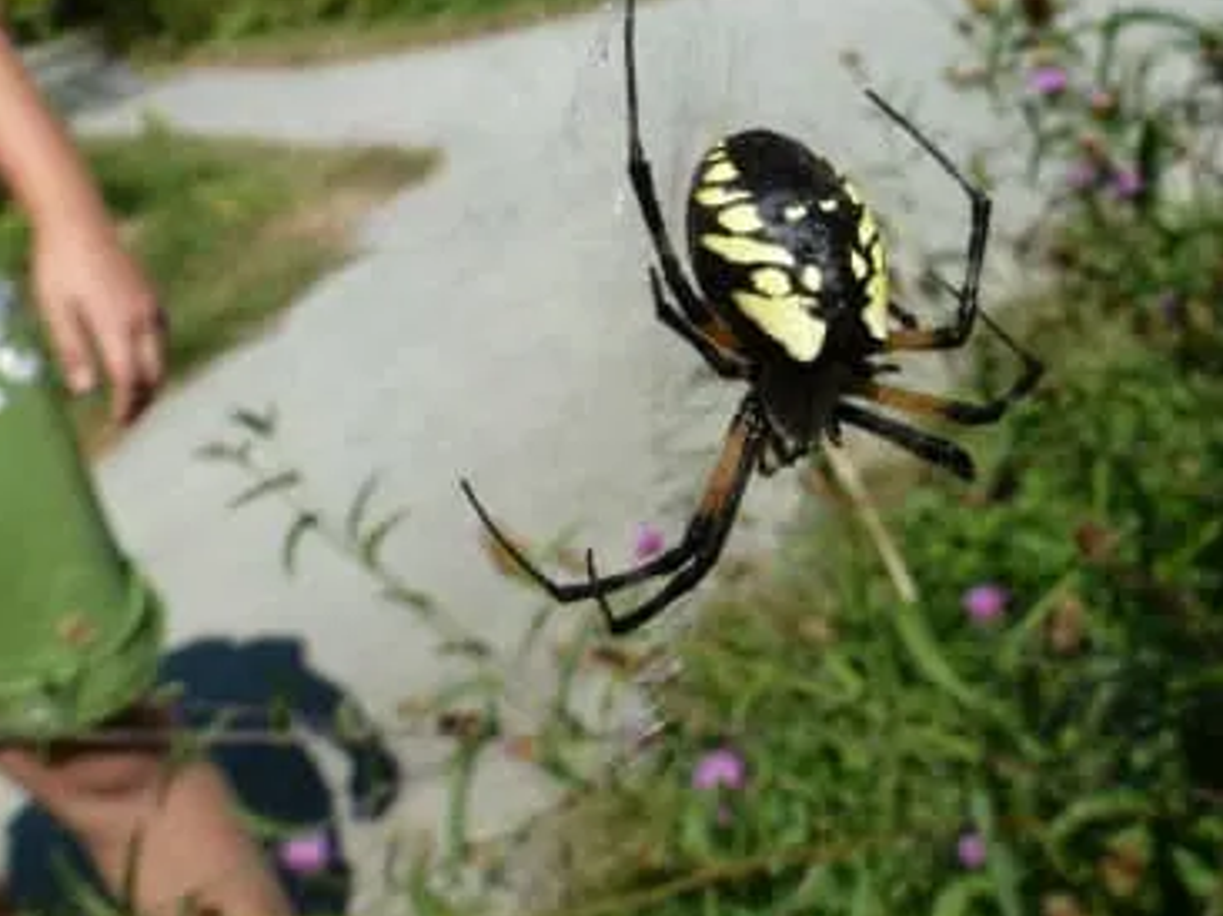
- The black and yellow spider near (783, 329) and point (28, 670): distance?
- Approx. 162 mm
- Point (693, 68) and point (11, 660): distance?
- Approx. 186 mm
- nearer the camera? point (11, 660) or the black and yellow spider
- The black and yellow spider
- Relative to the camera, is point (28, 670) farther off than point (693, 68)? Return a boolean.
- True
